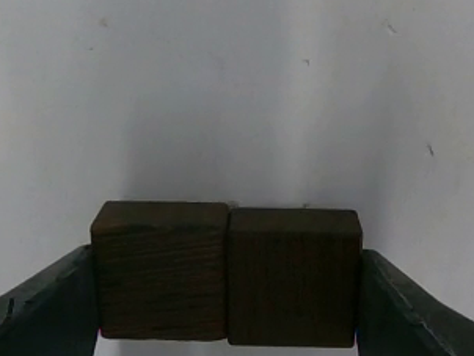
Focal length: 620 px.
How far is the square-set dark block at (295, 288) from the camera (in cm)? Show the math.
True size ≈ 3.1 cm
Opposite edges: (295, 209), (295, 345)
Size in pixels = 345 - 209 = 136 px
Depth = focal length · true size / size in pixels = 620 · 3.1 / 136 = 14.1 cm
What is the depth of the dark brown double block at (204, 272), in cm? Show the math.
True size ≈ 5.7 cm
Opposite edges: (96, 267), (356, 280)
Size in pixels = √((356 - 96)² + (280 - 267)²) = 260 px
Depth = focal length · true size / size in pixels = 620 · 5.7 / 260 = 13.6 cm
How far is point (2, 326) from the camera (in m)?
0.09
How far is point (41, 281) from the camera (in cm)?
11.7
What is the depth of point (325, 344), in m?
0.14
